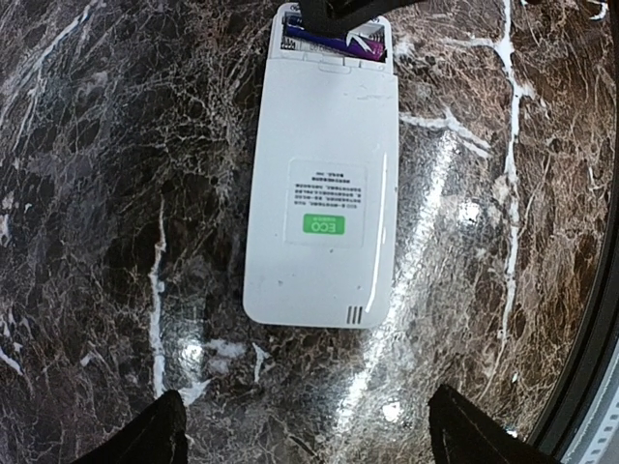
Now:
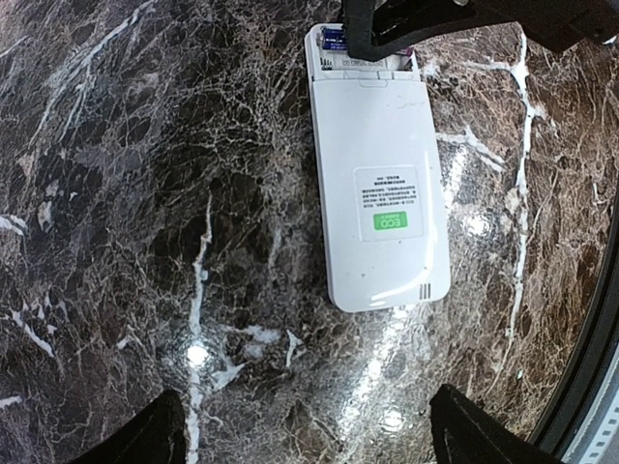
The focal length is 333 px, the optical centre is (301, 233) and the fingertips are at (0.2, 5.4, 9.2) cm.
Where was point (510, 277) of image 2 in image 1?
[500, 275]
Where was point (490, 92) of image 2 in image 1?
[472, 70]
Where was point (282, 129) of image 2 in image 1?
[238, 122]
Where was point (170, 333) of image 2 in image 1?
[131, 349]
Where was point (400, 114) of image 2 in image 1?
[360, 105]
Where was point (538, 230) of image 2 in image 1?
[530, 221]
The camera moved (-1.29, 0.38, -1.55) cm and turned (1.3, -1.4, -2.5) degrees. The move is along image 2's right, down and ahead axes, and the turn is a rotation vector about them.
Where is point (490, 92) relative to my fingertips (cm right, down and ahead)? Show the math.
In image 1: (472, 70)
Lens distortion: too large to triangulate
Depth by eye ~ 15.7 cm
Right of the camera ~ 10.9 cm
Down from the camera ~ -8.1 cm
Offset = (right, down, depth) - fingertips = (10.9, -8.1, 15.7) - (0.2, 5.4, 9.2) = (10.7, -13.5, 6.5) cm
Between the fingers? no
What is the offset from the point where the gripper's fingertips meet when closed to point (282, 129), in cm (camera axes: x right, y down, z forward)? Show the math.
In image 1: (238, 122)
Lens distortion: too large to triangulate
Depth by eye ~ 15.2 cm
Right of the camera ~ -0.9 cm
Down from the camera ~ -4.9 cm
Offset = (right, down, depth) - fingertips = (-0.9, -4.9, 15.2) - (0.2, 5.4, 9.2) = (-1.1, -10.3, 6.0) cm
Between the fingers? no
